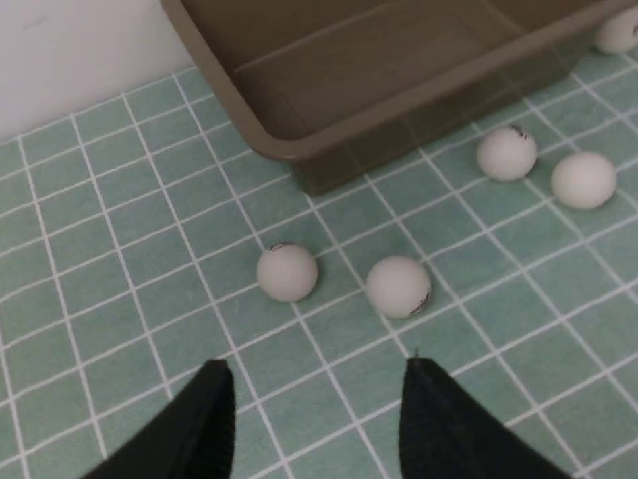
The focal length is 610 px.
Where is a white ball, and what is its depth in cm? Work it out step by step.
Pixel: (398, 280)
Endpoints: (376, 264), (420, 308)
Span in the image = sqrt((420 - 376)^2 + (308 - 264)^2) = 62 px
True span ≈ 4.0 cm
Depth = focal length * true span / span in the image = 610 * 4.0 / 62 = 39.4 cm
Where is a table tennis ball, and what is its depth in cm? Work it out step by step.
Pixel: (506, 154)
Endpoints: (486, 174), (528, 132)
Span in the image = sqrt((528 - 486)^2 + (174 - 132)^2) = 59 px
True span ≈ 4.2 cm
Depth = focal length * true span / span in the image = 610 * 4.2 / 59 = 43.4 cm
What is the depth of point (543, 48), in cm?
41.3
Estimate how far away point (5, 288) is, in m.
0.438
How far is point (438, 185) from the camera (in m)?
0.473
